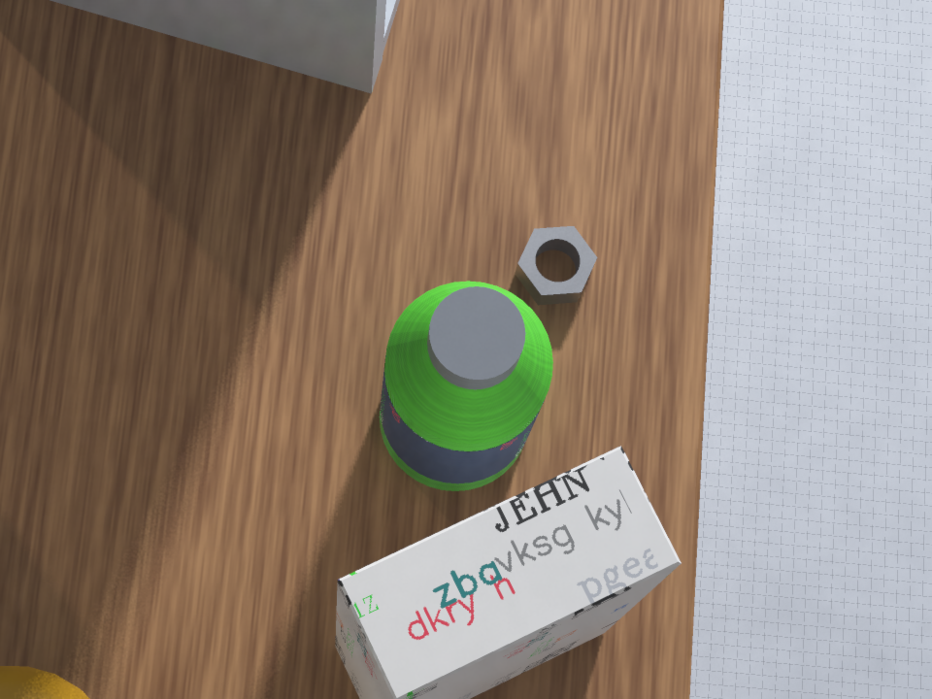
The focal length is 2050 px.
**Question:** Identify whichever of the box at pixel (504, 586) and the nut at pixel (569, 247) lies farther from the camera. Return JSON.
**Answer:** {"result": "nut"}

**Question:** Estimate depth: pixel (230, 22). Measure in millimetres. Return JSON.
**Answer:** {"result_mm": 753}

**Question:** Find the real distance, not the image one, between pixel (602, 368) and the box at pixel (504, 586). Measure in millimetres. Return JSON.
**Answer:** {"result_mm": 203}

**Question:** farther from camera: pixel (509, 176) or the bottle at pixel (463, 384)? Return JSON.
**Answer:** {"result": "pixel (509, 176)"}

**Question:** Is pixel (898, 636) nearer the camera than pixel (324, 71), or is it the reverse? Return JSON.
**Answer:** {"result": "pixel (324, 71)"}

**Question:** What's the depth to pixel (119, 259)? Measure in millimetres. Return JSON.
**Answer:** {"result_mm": 757}

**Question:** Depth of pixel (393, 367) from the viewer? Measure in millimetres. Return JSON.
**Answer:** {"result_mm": 665}

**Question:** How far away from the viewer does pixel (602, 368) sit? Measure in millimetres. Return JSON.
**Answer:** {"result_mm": 759}

